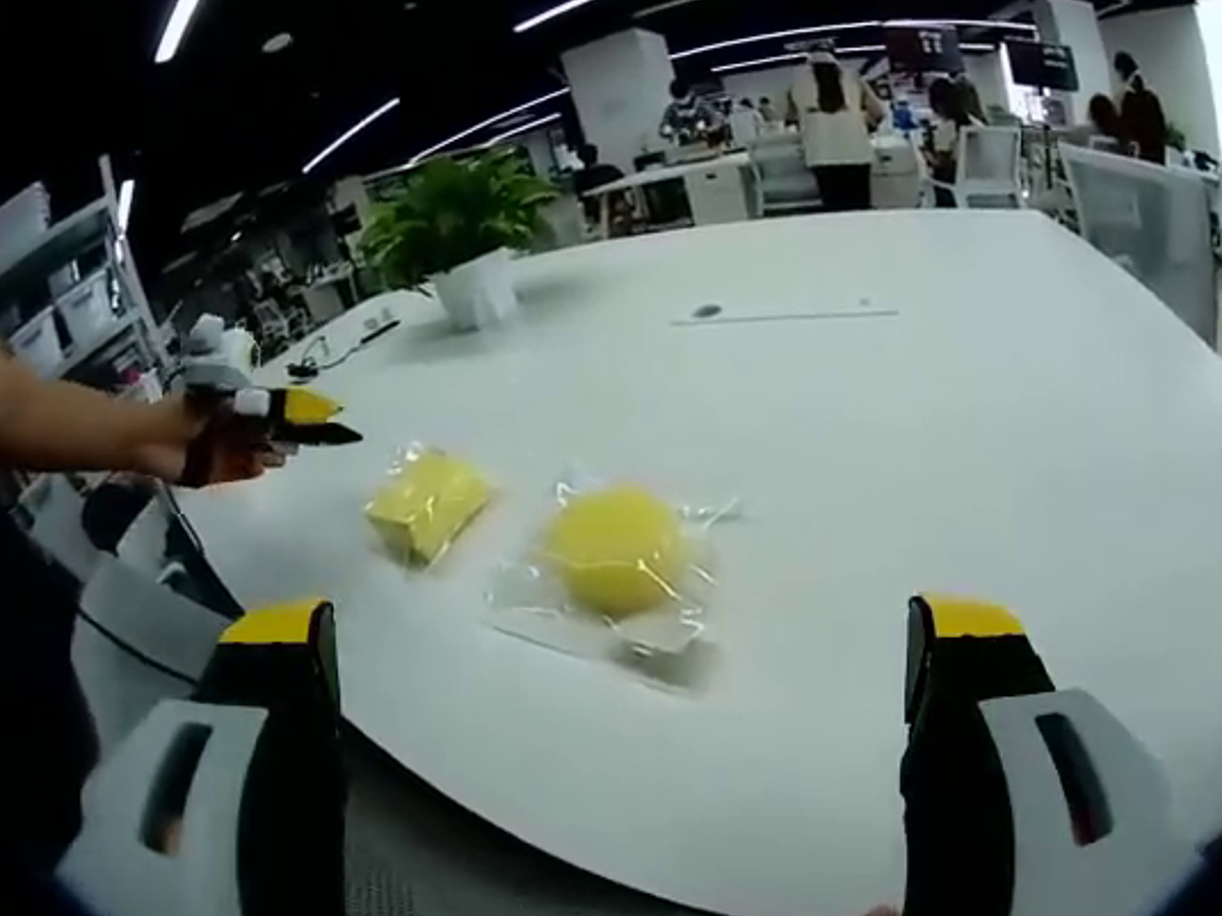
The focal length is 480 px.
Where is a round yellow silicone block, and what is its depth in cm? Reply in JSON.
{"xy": [615, 547], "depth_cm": 26.4}
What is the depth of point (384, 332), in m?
1.136
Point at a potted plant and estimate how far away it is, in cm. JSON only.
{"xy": [448, 234], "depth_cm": 74.7}
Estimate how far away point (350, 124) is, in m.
4.226
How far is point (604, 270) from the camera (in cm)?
99.8
